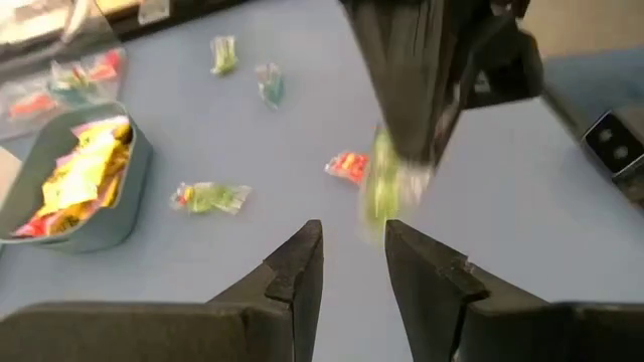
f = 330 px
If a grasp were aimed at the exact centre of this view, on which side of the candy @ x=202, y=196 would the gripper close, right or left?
right
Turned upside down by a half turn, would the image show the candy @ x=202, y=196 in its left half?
no
